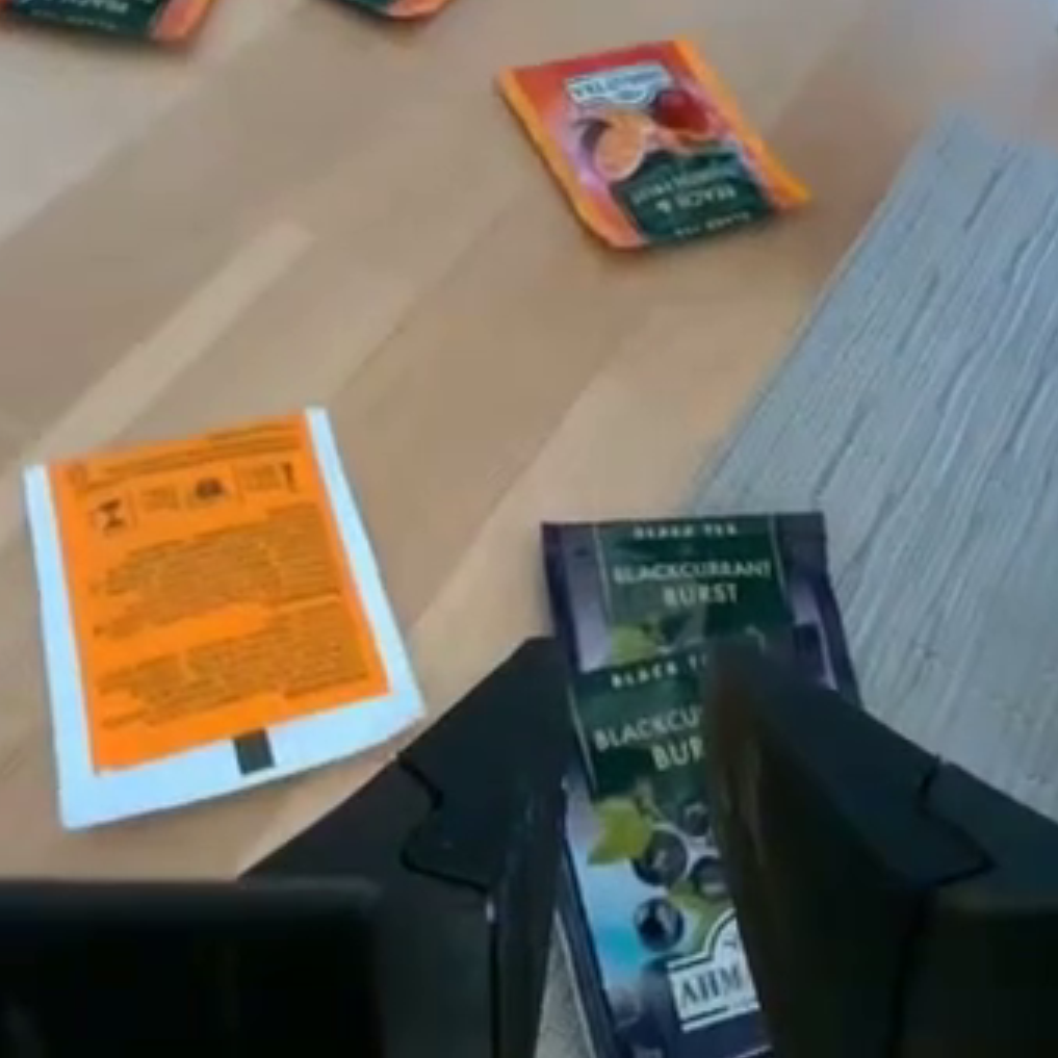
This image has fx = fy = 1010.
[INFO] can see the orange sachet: true
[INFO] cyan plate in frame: false
